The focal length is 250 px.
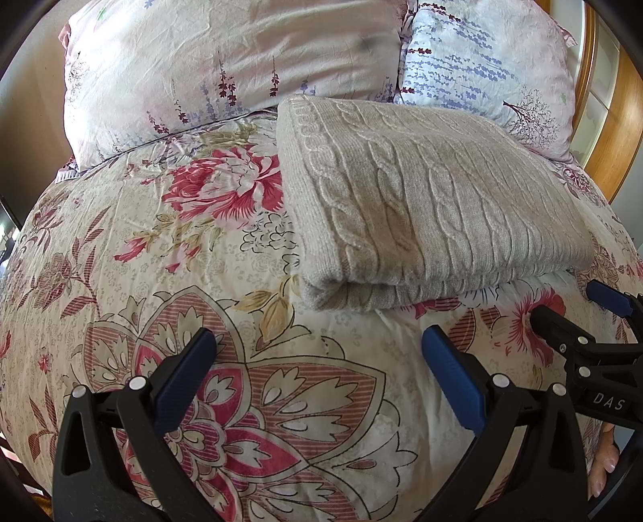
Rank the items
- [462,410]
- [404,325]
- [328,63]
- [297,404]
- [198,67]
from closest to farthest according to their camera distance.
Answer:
[462,410], [297,404], [404,325], [198,67], [328,63]

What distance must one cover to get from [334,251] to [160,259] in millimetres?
120

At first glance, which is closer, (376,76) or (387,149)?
(387,149)

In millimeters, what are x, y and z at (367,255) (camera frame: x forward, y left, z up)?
(88, -18, 3)

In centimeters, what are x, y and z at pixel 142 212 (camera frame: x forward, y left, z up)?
(16.8, 14.8, 4.4)

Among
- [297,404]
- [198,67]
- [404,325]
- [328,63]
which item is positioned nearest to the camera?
[297,404]

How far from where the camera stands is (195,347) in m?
0.087

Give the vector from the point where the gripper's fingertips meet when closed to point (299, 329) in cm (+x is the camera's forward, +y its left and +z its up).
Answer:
(-1.7, 0.9, 0.4)

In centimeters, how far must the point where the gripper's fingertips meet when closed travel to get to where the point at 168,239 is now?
11.7

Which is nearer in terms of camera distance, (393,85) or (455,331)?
(455,331)

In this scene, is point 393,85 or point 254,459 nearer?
point 254,459

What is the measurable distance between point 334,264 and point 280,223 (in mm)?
78

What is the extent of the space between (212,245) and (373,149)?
0.108 meters

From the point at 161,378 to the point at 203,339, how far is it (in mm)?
30

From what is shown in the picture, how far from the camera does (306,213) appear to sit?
0.335 feet

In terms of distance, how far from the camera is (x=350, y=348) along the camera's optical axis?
0.108m

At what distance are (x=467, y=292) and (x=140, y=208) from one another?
0.254 metres

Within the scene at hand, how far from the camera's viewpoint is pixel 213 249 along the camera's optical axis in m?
0.142

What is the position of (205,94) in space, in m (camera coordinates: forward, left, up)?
(0.216, 0.132, 0.198)

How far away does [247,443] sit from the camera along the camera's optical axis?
8.2cm

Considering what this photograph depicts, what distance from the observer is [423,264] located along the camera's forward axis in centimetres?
9.4

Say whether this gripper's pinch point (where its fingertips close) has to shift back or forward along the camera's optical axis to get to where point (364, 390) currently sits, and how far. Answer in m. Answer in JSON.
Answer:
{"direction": "back", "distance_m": 0.034}

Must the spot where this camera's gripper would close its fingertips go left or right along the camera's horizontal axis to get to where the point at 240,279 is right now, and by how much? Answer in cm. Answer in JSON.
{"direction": "left", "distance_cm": 4.2}

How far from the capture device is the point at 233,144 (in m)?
0.224

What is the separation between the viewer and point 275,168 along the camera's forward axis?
19.3 centimetres

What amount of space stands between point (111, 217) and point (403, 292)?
246mm

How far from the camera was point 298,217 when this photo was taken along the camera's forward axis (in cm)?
10.8
